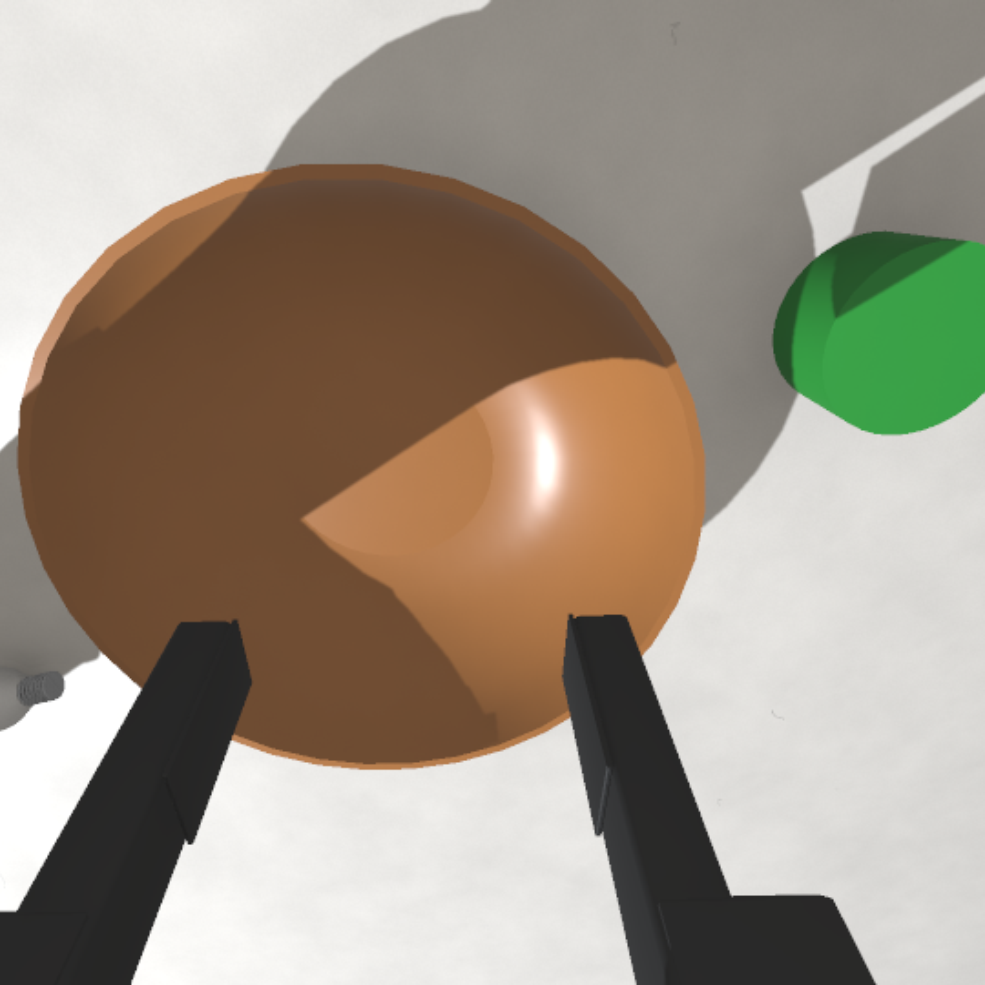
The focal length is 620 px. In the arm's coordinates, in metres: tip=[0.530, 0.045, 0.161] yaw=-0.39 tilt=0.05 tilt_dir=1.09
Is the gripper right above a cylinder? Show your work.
Cylinder: at (900, 329)
Spot straight below the gripper: (424, 441)
Offset right in the image ≈ 0.138 m
Offset up in the image ≈ 0.044 m
Image right, in the arm's axes = (cos(yaw), sin(yaw)) = (cos(-0.39), sin(-0.39)) = (0.925, -0.380)
Image up, in the arm's axes = (-sin(yaw), cos(yaw)) = (0.380, 0.925)
Move = offset right * image right + offset up * image up = 0.138 * (0.925, -0.380) + 0.044 * (0.380, 0.925) = (0.144, -0.012) m
New position = tip + move = (0.530, 0.045) + (0.144, -0.012) = (0.674, 0.033) m
Length of the move = sqrt(0.144^2 + (-0.012)^2) = 0.144 m
Lined up (within 0.02 m)? 0.144 >= 0.02, so no
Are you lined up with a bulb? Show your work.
Bulb: at (4, 697)
Spot straight below the gripper: (424, 441)
Offset right in the image ≈ -0.169 m
Offset up in the image ≈ -0.102 m
Image right, in the arm's axes = (cos(yaw), sin(yaw)) = (cos(-0.39), sin(-0.39)) = (0.925, -0.380)
Image up, in the arm's axes = (-sin(yaw), cos(yaw)) = (0.380, 0.925)
Move = offset right * image right + offset up * image up = -0.169 * (0.925, -0.380) + (-0.102) * (0.380, 0.925) = (-0.195, -0.030) m
New position = tip + move = (0.530, 0.045) + (-0.195, -0.030) = (0.335, 0.015) m
Length of the move = sqrt((-0.195)^2 + (-0.030)^2) = 0.197 m
Lined up (within 0.02 m)? 0.197 >= 0.02, so no
